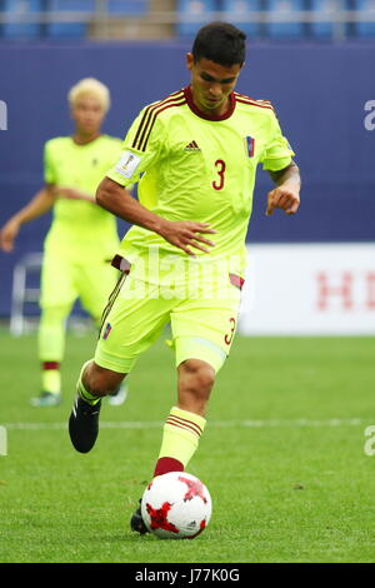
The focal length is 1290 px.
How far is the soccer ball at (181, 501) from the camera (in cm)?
542.2
